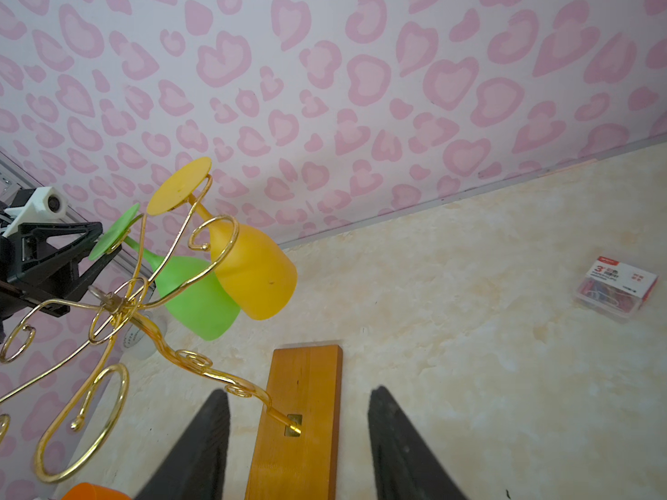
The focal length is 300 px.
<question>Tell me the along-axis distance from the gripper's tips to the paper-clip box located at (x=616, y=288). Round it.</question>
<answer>Around 21 cm forward.</answer>
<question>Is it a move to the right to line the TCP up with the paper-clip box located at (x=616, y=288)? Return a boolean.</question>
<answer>True</answer>
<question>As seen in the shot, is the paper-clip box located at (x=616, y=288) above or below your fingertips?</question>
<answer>In the shot, the paper-clip box located at (x=616, y=288) is above the fingertips.</answer>
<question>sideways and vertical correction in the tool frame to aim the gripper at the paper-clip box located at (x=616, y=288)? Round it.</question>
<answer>Move the gripper 36 cm right and 11 cm down.</answer>
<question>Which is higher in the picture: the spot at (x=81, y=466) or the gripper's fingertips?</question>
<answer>The gripper's fingertips are higher in the picture.</answer>
